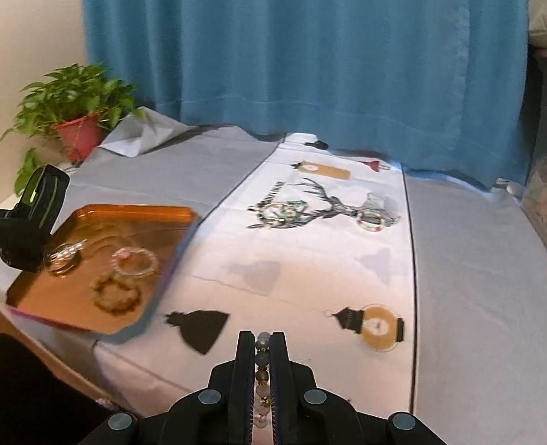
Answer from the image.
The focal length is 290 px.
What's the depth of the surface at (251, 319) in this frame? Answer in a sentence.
Its depth is about 0.286 m.

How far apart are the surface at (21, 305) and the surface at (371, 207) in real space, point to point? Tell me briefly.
0.583 m

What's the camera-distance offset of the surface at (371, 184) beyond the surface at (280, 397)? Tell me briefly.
0.502 m behind.

